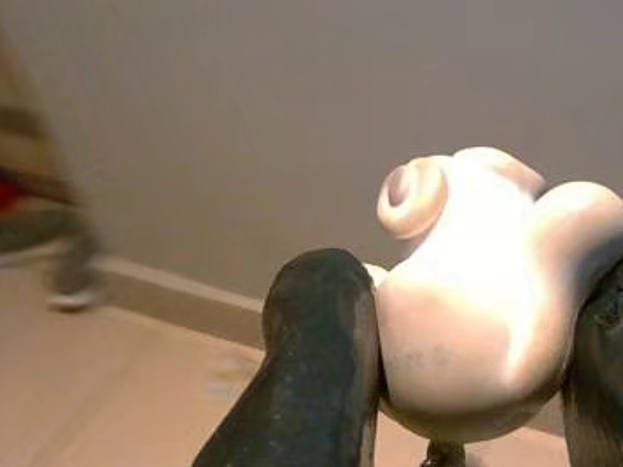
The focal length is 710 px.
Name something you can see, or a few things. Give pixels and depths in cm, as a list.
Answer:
- white rounded rubbery keychain charm [487,285]: 8.3 cm

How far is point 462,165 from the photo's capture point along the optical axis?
103 millimetres

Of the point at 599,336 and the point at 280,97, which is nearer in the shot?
the point at 599,336

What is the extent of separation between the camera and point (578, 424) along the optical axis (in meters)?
0.078

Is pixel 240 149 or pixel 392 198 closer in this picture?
pixel 392 198

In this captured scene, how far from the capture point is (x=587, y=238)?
3.23 inches

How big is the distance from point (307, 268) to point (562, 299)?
32mm

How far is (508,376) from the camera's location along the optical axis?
0.259 feet

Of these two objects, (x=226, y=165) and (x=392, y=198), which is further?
(x=226, y=165)

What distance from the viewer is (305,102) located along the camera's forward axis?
2.540ft

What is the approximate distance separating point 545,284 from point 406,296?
0.017 metres

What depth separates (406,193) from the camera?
0.339ft

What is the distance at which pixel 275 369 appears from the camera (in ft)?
0.237

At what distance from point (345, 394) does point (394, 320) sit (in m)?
0.019

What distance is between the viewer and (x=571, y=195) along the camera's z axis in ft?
0.282

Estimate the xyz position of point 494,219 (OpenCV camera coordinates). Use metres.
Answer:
(0.024, -0.002, 0.091)

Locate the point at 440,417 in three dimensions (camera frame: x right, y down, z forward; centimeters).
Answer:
(1.5, 2.2, 8.3)
